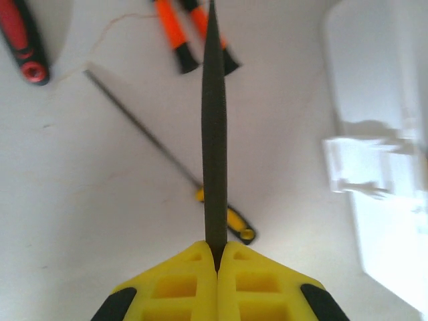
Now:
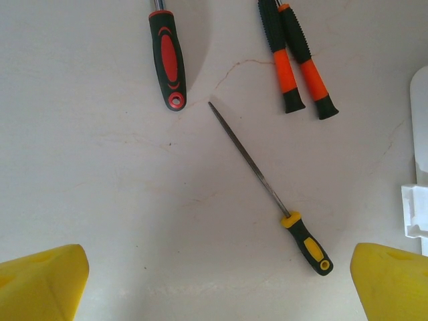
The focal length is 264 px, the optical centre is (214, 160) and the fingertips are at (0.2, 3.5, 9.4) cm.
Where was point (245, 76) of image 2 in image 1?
[127, 34]
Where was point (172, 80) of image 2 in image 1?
[20, 47]
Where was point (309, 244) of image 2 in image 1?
[226, 215]
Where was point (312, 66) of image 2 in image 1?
[202, 14]
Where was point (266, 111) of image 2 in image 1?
[160, 73]
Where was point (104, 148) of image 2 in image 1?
out of view
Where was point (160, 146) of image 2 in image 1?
[33, 130]
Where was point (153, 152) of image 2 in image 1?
[26, 138]
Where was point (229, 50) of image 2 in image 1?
[101, 4]
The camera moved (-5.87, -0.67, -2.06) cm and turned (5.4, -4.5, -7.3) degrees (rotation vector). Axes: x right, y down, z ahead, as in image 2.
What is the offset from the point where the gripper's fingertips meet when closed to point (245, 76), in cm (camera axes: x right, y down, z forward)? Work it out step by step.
In image 1: (127, 34)
Lens distortion: small
With the camera's turn undone = (127, 34) rotated by (-5.4, 4.5, 7.3) degrees = (166, 57)
Disparity in x = 166 - 245 = -79 px
Pixels from centre = 166 - 214 = -48 px
Depth = (focal length * move right - pixels from centre * move ahead) / disparity = (264 * (-5.87) - (-48) * (-2.06)) / (-79) = (-1549.68 - 98.88) / (-79) = -1648.56 / (-79) = 20.9 cm
Right of the camera = (x - centre x) * depth / focal length = (245 - 214) * 20.9 / 264 = 2.5 cm
Down from the camera = (y - centre y) * depth / focal length = (76 - 160) * 20.9 / 264 = -6.6 cm
Offset = (right, down, depth) - fingertips = (2.5, -6.6, 20.9) - (0.2, 3.5, 9.4) = (2.3, -10.1, 11.5) cm
Between the fingers? no
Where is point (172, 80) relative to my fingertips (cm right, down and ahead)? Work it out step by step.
In image 1: (20, 47)
Lens distortion: small
With the camera's turn undone = (20, 47) rotated by (-5.4, 4.5, 7.3) degrees = (69, 60)
Disparity in x = 69 - 172 = -103 px
Pixels from centre = 69 - 214 = -145 px
Depth = (focal length * move right - pixels from centre * move ahead) / disparity = (264 * (-5.87) - (-145) * (-2.06)) / (-103) = (-1549.68 - 298.7) / (-103) = -1848.38 / (-103) = 17.9 cm
Right of the camera = (x - centre x) * depth / focal length = (172 - 214) * 17.9 / 264 = -2.8 cm
Down from the camera = (y - centre y) * depth / focal length = (80 - 160) * 17.9 / 264 = -5.4 cm
Offset = (right, down, depth) - fingertips = (-2.8, -5.4, 17.9) - (0.2, 3.5, 9.4) = (-3.0, -8.9, 8.5) cm
Between the fingers? no
